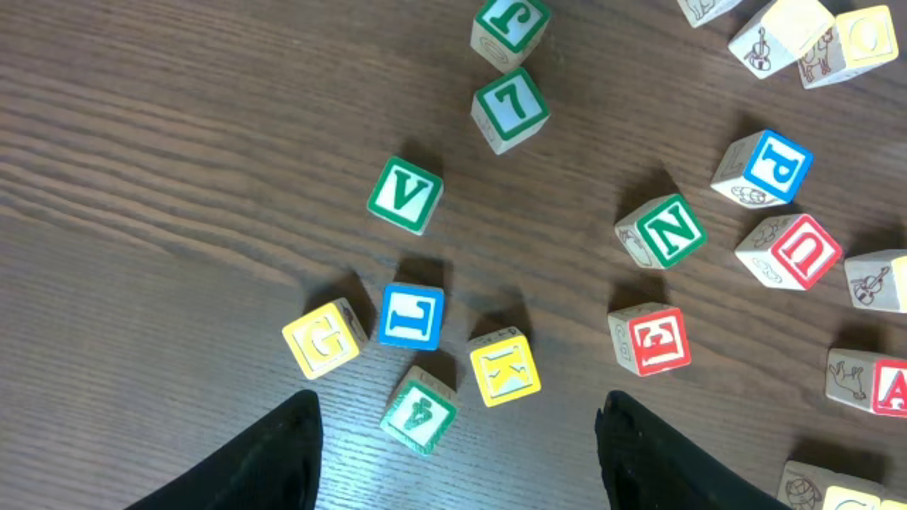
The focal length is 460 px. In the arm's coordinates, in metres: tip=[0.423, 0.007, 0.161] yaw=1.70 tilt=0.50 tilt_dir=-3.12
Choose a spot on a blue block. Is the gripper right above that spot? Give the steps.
Blue block: pixel (411, 320)
Going straight down, the gripper lands at: (439, 333)
Offset right in the image ~ -0.014 m
Offset up in the image ~ 0.006 m
Image right, in the arm's axes = (cos(yaw), sin(yaw)) = (cos(1.70), sin(1.70)) = (-0.129, 0.992)
Image up, in the arm's axes = (-sin(yaw), cos(yaw)) = (-0.992, -0.129)
Move = offset right * image right + offset up * image up = -0.014 * (-0.129, 0.992) + 0.006 * (-0.992, -0.129) = (-0.004, -0.015) m
Goal = tip + move = (0.423, 0.007) + (-0.004, -0.015) = (0.419, -0.008) m
Distance to move = sqrt((-0.004)**2 + (-0.015)**2) = 0.016 m
Lined up (within 0.02 m)? 0.016 < 0.02, so yes
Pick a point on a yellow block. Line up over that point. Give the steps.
Yellow block: pixel (502, 360)
Going straight down, the gripper lands at: (439, 333)
Offset right in the image ~ 0.032 m
Offset up in the image ~ -0.014 m
Image right, in the arm's axes = (cos(yaw), sin(yaw)) = (cos(1.70), sin(1.70)) = (-0.129, 0.992)
Image up, in the arm's axes = (-sin(yaw), cos(yaw)) = (-0.992, -0.129)
Move = offset right * image right + offset up * image up = 0.032 * (-0.129, 0.992) + (-0.014) * (-0.992, -0.129) = (0.010, 0.034) m
Goal = tip + move = (0.423, 0.007) + (0.010, 0.034) = (0.433, 0.041) m
Distance to move = sqrt(0.010**2 + 0.034**2) = 0.035 m
Lined up before the move (within 0.02 m)? 0.035 >= 0.02, so no
